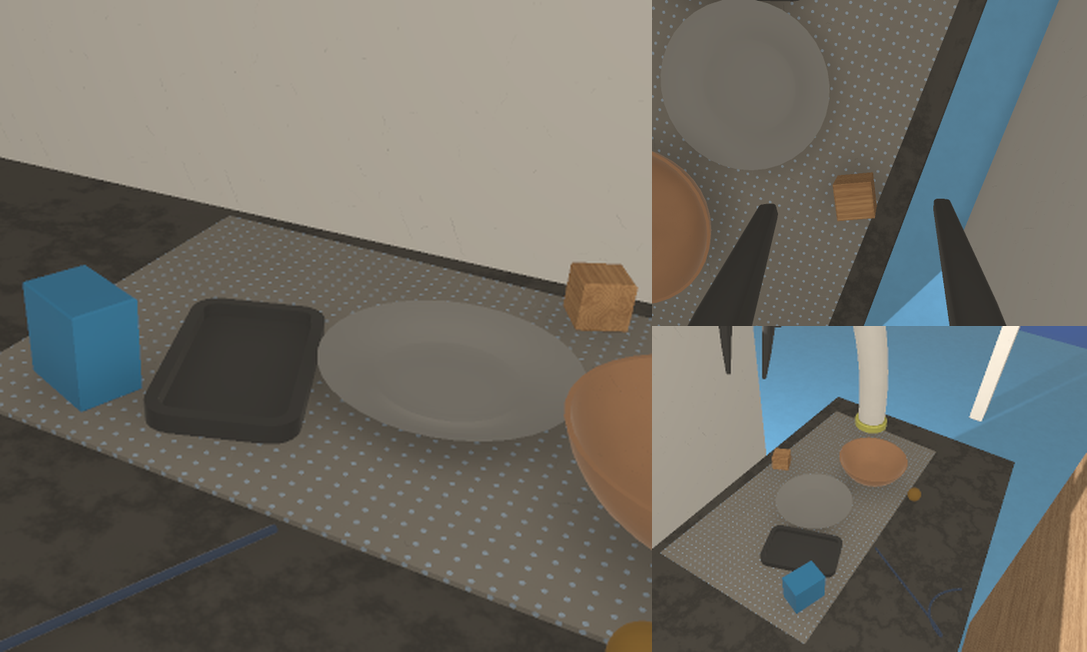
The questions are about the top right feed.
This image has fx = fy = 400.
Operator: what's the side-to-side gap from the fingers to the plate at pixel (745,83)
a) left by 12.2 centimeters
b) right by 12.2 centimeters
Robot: a)
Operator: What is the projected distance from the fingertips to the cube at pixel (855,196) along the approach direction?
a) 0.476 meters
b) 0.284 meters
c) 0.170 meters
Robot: c)
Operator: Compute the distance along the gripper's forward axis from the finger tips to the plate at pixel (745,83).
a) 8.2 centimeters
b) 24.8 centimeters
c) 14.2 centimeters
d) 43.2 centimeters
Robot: b)
